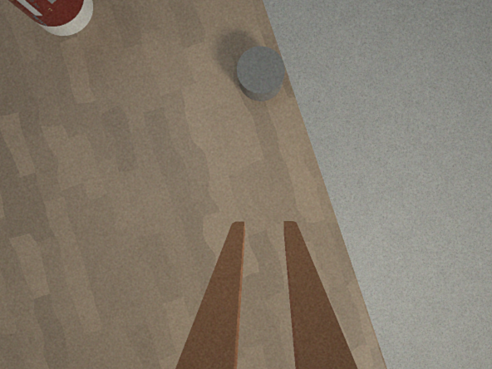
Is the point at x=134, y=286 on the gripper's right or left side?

left

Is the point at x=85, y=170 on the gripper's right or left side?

left

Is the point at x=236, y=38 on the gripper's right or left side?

left

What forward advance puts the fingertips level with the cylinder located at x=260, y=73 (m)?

0.206 metres

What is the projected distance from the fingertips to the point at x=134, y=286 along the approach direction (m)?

0.110 metres

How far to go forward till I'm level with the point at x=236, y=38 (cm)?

24.8 centimetres

